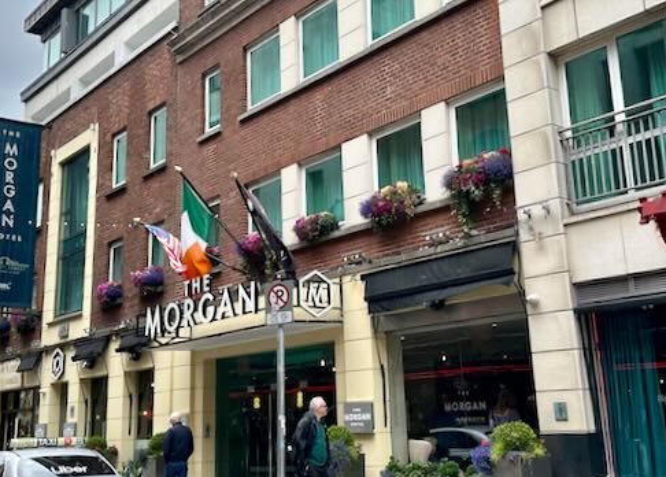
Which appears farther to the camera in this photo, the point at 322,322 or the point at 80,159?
the point at 80,159

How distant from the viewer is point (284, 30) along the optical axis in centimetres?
1799

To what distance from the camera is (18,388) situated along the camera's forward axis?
88.8ft

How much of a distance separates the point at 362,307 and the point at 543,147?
14.6 ft

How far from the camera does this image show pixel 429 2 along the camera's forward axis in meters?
14.6

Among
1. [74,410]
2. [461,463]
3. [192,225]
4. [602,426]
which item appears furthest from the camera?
[74,410]

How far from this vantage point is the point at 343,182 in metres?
15.9

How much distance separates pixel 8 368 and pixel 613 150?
22.2m

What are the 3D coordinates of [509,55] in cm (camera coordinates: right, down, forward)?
(264, -274, 1277)

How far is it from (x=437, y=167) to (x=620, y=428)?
496cm

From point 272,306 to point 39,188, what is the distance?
19.6 metres

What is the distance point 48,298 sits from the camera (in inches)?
1036

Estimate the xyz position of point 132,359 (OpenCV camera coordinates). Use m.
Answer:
(-5.07, 3.06, 21.39)

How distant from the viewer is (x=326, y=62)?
55.6 ft

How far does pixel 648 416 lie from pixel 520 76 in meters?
5.06

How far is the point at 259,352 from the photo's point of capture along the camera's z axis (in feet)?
60.1

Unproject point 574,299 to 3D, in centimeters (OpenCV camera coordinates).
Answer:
(322, 81, 1147)

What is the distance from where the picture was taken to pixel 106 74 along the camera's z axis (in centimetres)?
2528

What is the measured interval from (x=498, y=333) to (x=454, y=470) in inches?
87.1

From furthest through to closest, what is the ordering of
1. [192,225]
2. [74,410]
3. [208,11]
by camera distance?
[74,410], [208,11], [192,225]

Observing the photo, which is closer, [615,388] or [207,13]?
[615,388]

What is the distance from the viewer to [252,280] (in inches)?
637

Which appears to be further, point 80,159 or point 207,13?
point 80,159
